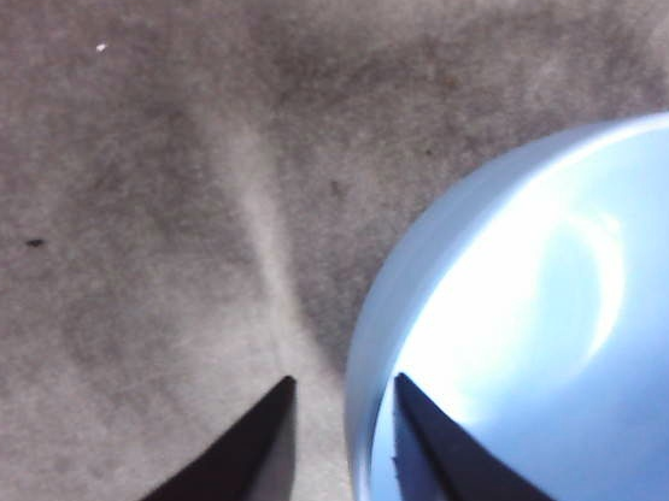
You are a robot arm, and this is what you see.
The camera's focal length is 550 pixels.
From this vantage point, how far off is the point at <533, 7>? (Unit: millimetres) 148 millimetres
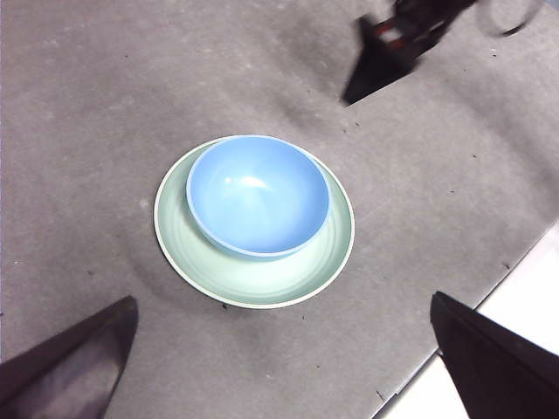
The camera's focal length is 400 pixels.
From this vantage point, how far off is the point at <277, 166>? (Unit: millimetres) 423 millimetres
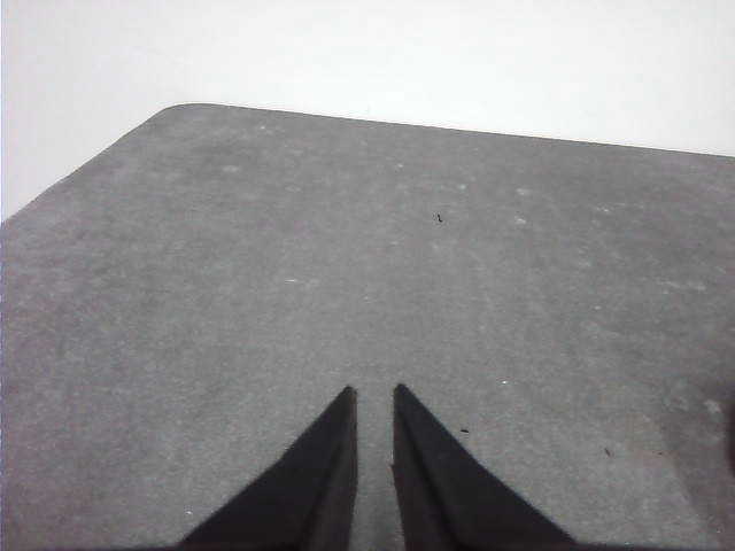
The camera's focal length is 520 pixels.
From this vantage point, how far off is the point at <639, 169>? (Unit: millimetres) 636 millimetres
